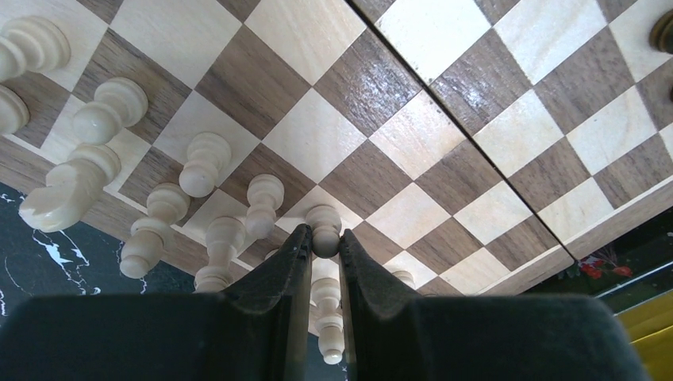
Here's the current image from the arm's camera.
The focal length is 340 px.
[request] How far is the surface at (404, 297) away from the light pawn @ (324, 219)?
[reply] 8.0 centimetres
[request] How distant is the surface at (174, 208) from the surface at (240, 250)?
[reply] 4.1 centimetres
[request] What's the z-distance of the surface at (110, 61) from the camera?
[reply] 11.4 centimetres
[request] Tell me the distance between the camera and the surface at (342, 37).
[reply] 11.5 centimetres
